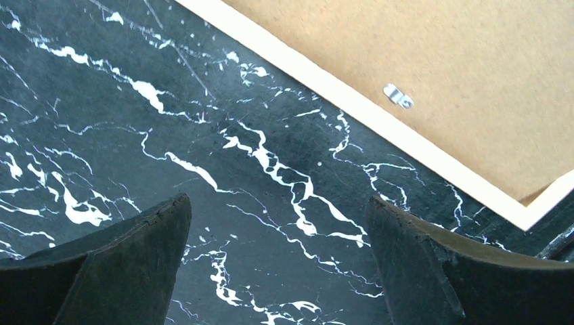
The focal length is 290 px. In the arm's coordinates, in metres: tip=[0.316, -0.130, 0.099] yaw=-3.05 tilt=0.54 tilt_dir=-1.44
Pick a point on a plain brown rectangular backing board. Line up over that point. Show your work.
Plain brown rectangular backing board: pixel (475, 55)
Where the gripper would land: (281, 152)
Error right in the image ≈ 0.128 m
Error up in the image ≈ 0.071 m
Image right, in the arm's axes = (cos(yaw), sin(yaw)) = (cos(-3.05), sin(-3.05)) = (-0.996, -0.091)
Image up, in the arm's axes = (-sin(yaw), cos(yaw)) = (0.091, -0.996)
Move = error right · image right + error up · image up = 0.128 · (-0.996, -0.091) + 0.071 · (0.091, -0.996) = (-0.121, -0.082) m
Target = tip + move = (0.316, -0.130) + (-0.121, -0.082) = (0.195, -0.212) m
Length of the move = √((-0.121)² + (-0.082)²) = 0.146 m
Lined up already (within 0.02 m)? 0.146 ≥ 0.02, so no
